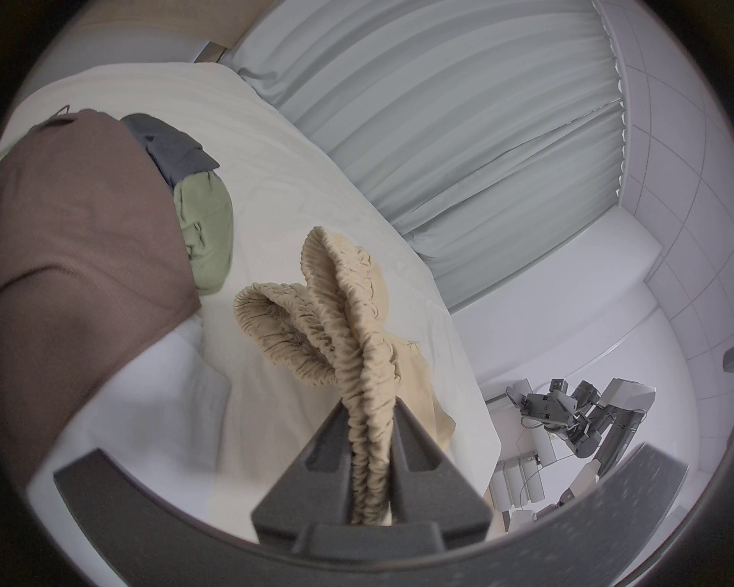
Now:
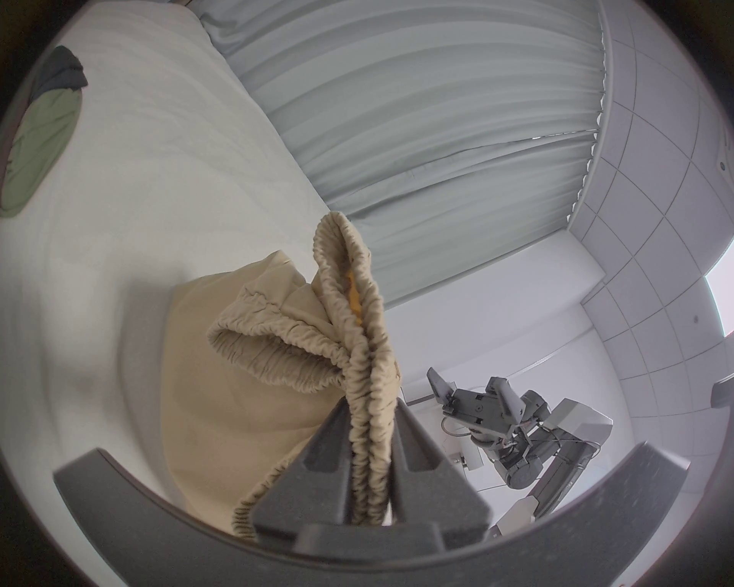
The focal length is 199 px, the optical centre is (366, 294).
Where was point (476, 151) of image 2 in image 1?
[518, 150]
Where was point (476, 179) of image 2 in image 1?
[523, 176]
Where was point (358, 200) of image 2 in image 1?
[419, 216]
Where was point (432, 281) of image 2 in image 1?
[495, 279]
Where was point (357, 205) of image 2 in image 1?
[419, 220]
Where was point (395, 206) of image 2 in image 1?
[453, 216]
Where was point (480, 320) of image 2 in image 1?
[547, 313]
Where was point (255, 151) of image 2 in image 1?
[340, 196]
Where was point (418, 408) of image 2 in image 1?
[492, 407]
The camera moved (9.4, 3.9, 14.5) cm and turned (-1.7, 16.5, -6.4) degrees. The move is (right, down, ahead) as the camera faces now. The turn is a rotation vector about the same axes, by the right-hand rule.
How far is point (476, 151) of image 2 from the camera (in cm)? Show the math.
Same point in image 1: (518, 150)
Lens distortion: too large to triangulate
Estimated depth ≈ 97.9 cm
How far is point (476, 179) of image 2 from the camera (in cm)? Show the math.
Same point in image 1: (523, 176)
Lens distortion: too large to triangulate
Estimated depth ≈ 116.1 cm
